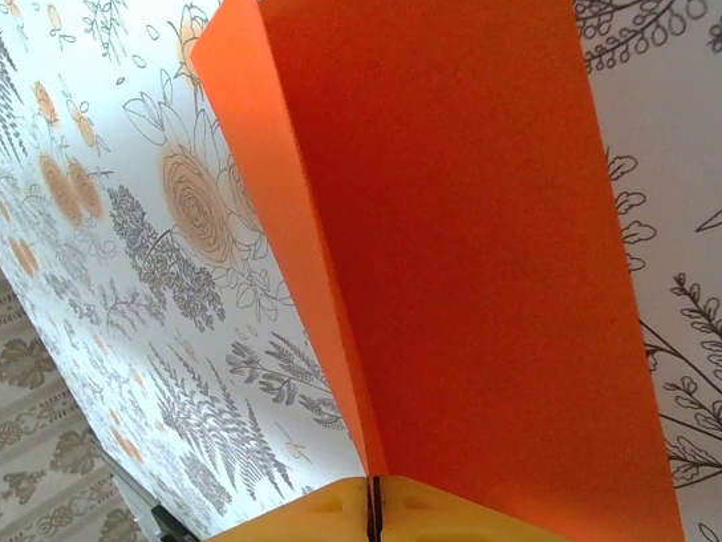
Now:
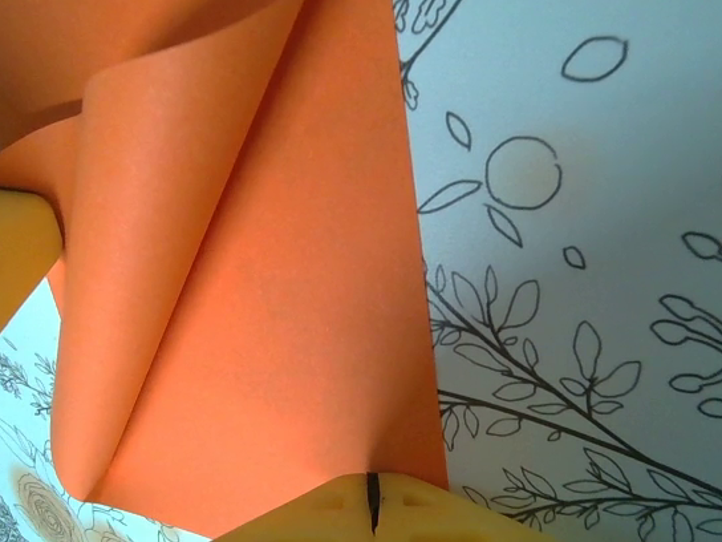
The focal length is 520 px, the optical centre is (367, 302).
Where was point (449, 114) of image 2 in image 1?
[700, 524]
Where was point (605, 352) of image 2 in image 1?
out of view
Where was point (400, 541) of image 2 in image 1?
on the gripper
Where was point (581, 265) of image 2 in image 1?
out of view
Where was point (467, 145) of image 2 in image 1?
out of view
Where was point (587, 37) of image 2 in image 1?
out of view
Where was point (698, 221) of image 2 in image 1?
out of view
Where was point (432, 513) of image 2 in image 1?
on the gripper
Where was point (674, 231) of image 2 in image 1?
out of view
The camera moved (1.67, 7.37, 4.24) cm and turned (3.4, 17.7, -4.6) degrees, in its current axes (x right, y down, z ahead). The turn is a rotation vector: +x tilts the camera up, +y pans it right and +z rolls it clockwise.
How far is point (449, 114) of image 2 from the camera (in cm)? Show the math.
Same point in image 1: (700, 524)
Lens distortion: small
With the camera's turn undone = (700, 524) rotated by (-3.4, -17.7, 4.6) degrees = (494, 548)
Disparity in y = 548 - 114 = 434 px
Pixels from centre = 548 - 302 = 246 px
Depth = (focal length * move down - pixels from centre * move ahead) / disparity = (520 * 7.37 - 246 * 4.24) / 434 = (3832.4 - 1043.04) / 434 = 2789.36 / 434 = 6.4 cm
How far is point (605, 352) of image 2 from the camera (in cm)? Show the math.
Same point in image 1: out of view, so can't triangulate
Depth ≈ 6.5 cm
